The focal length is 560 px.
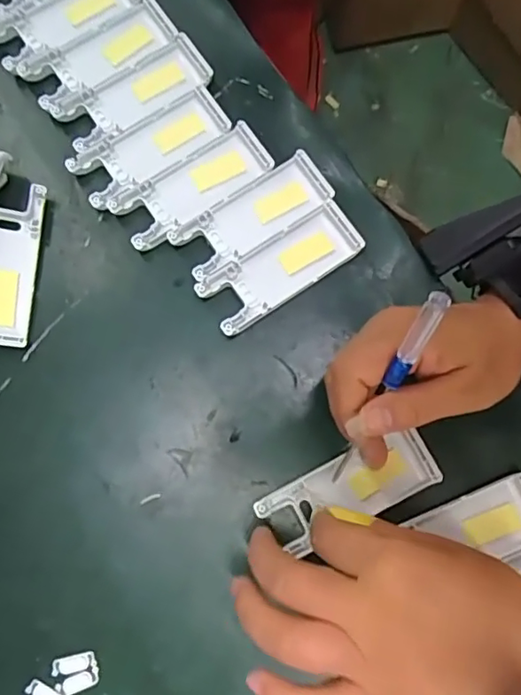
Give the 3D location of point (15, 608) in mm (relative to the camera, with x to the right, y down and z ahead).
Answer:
(-138, 147, 314)

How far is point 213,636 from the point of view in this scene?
12.33 inches

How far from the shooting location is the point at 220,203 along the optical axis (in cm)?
36.4

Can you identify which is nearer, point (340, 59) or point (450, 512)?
point (450, 512)

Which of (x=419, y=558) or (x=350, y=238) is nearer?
(x=419, y=558)

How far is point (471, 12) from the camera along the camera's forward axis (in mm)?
1145

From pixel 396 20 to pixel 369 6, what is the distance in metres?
0.13

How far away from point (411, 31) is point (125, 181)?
111.4 cm

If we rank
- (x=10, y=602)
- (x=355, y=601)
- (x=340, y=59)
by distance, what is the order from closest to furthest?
1. (x=355, y=601)
2. (x=10, y=602)
3. (x=340, y=59)

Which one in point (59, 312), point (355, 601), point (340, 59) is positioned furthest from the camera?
point (340, 59)

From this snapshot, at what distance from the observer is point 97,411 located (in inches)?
13.41

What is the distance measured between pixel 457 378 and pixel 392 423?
0.131ft

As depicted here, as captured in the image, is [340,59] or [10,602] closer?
[10,602]

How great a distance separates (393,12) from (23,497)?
1.19 metres

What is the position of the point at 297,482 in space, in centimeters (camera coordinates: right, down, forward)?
(2.2, 8.0, 32.7)

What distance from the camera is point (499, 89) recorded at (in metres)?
1.19

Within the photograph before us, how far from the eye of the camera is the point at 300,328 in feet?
1.15

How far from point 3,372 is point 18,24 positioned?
24.2cm

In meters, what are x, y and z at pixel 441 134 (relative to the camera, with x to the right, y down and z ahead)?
(0.388, -0.456, 1.189)

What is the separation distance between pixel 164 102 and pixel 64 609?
12.75 inches

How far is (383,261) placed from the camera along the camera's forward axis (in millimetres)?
360

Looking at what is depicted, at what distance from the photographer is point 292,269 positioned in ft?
1.18

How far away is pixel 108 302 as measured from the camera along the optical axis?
1.160 feet
